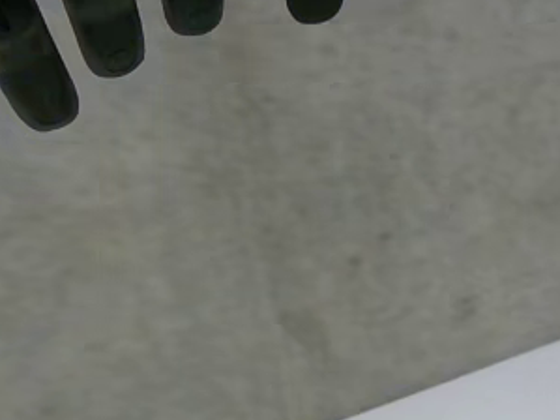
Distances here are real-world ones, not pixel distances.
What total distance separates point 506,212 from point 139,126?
0.389 metres

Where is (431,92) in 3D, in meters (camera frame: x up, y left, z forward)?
(0.116, -0.152, 0.742)

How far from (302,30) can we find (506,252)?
315mm

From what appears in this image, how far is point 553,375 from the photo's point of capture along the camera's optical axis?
2.361 ft

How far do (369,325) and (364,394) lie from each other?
0.236 feet

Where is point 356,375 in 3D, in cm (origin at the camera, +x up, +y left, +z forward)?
(-16.8, -7.8, 72.8)

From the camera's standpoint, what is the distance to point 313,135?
0.706 metres

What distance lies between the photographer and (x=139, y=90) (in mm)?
655

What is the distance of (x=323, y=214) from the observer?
0.711m

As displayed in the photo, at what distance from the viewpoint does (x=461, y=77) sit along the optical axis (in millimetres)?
753

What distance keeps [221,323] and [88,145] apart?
7.67 inches

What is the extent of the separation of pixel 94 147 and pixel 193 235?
0.112 meters

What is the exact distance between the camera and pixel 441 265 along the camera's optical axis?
754mm

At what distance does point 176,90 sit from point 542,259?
43.0 cm

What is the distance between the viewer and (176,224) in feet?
2.192

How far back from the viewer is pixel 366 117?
0.721 meters

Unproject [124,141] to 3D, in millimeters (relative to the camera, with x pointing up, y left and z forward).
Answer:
(56, 131, 652)

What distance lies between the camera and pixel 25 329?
24.84 inches
